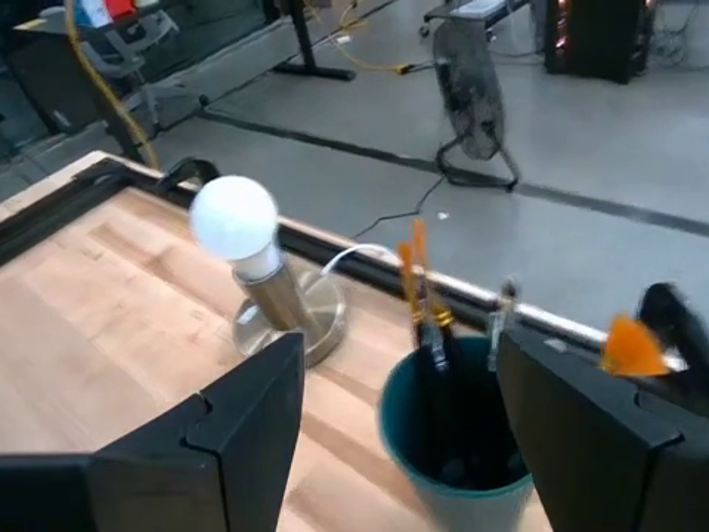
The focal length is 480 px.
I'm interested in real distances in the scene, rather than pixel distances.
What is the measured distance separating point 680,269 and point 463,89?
95.5 centimetres

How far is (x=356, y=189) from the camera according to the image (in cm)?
208.8

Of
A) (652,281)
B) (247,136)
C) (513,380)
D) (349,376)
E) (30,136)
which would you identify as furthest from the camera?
(30,136)

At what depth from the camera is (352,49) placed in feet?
11.145

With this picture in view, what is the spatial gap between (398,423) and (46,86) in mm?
3587

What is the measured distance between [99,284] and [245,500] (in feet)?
1.744

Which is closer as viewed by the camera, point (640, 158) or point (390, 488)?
point (390, 488)

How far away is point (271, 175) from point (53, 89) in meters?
1.768

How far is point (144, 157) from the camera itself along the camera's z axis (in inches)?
96.95

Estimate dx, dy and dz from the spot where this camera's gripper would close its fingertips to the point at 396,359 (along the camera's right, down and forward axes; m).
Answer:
(0.020, 0.055, 0.264)

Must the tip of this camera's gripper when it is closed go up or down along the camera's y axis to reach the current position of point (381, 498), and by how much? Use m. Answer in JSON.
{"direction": "down", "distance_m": 0.127}

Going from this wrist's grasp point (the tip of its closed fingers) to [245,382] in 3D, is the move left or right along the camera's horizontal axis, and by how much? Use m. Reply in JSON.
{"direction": "left", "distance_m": 0.031}

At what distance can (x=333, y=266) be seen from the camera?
1.457 feet

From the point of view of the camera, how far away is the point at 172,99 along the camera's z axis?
326.6 cm

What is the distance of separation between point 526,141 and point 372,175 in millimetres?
704

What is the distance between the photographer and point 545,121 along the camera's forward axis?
220.0 centimetres

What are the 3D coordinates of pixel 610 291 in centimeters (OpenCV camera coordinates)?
(77.8, 7.8, 142.8)

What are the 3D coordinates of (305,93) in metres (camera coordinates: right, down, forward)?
(-0.308, -1.074, 2.981)

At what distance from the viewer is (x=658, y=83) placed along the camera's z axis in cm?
224.6

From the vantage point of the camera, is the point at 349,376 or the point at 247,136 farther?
the point at 247,136

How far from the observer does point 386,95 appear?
8.958 feet

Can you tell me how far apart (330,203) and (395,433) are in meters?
1.862

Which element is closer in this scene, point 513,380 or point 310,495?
point 513,380

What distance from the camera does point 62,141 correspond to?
3.123 metres

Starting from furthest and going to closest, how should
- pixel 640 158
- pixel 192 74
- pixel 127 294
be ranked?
1. pixel 192 74
2. pixel 640 158
3. pixel 127 294

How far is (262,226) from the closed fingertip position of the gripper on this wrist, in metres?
0.230

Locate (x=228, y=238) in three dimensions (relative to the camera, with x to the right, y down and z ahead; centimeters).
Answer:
(-8.3, -1.8, 31.8)
